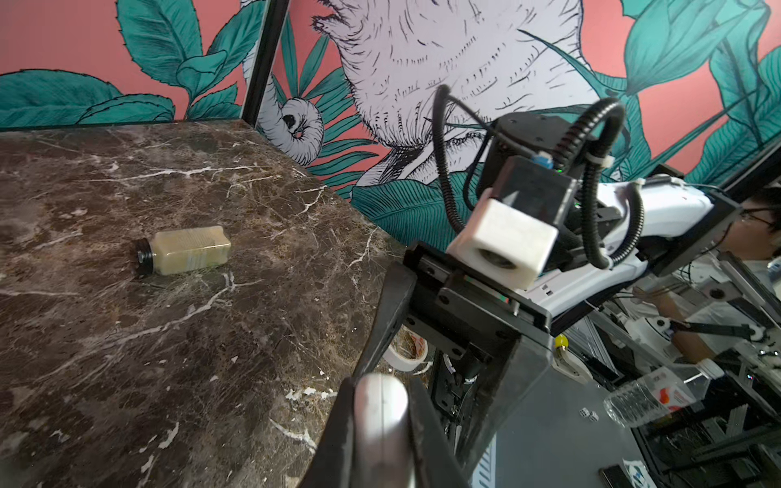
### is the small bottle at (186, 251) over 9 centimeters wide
No

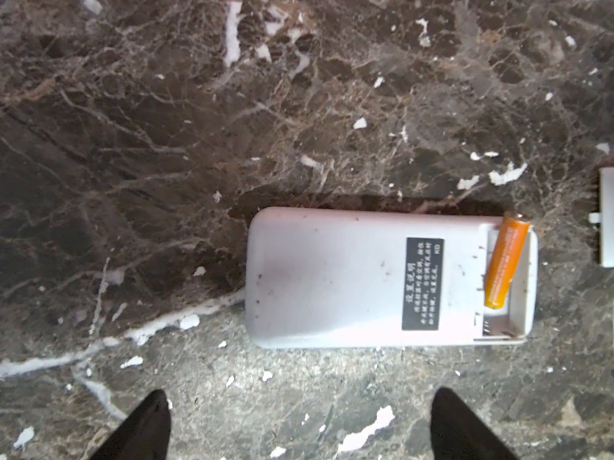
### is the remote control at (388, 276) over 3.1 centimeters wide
Yes

